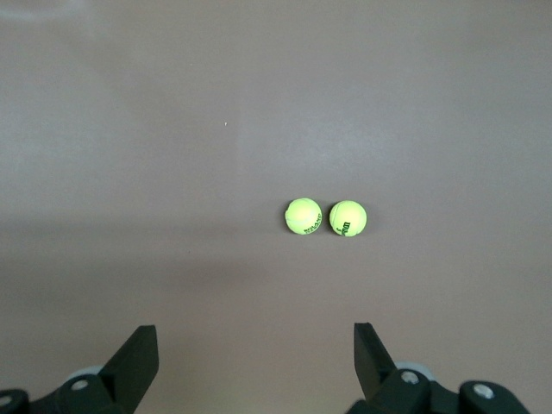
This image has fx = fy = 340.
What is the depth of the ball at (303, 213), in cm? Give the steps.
Actual span ≈ 6.4 cm
Endpoints: (303, 198), (303, 234)
Apparent span = 234 − 198 = 36 px
Depth = focal length × actual span ÷ apparent span = 340 × 6.4 ÷ 36 = 60.4 cm
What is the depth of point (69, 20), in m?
0.612
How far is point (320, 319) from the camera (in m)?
0.677
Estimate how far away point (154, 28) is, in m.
0.614
